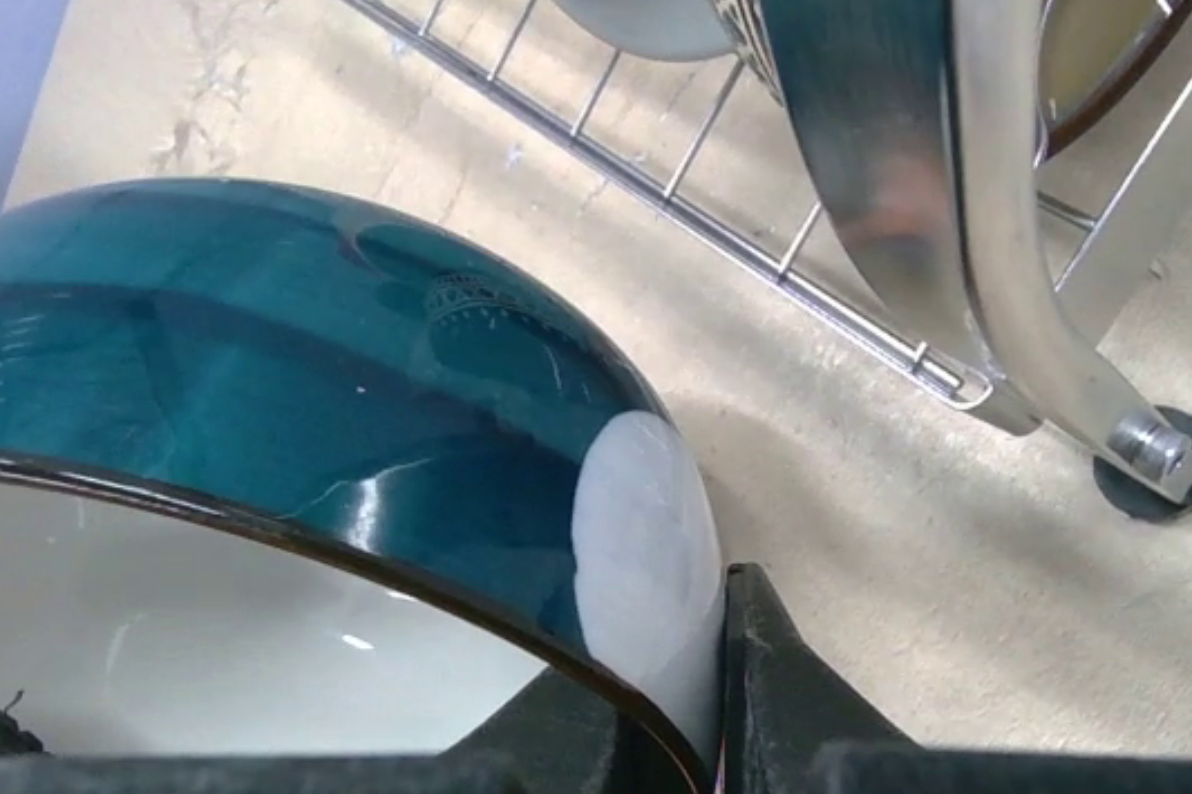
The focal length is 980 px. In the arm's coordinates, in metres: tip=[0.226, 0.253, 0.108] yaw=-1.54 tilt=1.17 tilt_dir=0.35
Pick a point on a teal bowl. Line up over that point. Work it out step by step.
Teal bowl: pixel (215, 481)
Spot straight below the gripper: (688, 580)
Error right in the picture ≈ 0.012 m (as if seen from straight overhead; perspective puts the point's pixel left of the landing spot)
Error up in the picture ≈ 0.004 m
Picture right, in the arm's axes = (cos(yaw), sin(yaw)) = (cos(-1.54), sin(-1.54)) = (0.031, -1.000)
Picture up, in the arm's axes = (-sin(yaw), cos(yaw)) = (1.000, 0.031)
Move = error right × picture right + error up × picture up = 0.012 × (0.031, -1.000) + 0.004 × (1.000, 0.031) = (0.004, -0.012) m
Target = tip + move = (0.226, 0.253) + (0.004, -0.012) = (0.230, 0.241) m
Length of the move = √(0.004² + (-0.012)²) = 0.013 m
Lined up to begin with (within 0.02 m)? 0.013 < 0.02, so yes
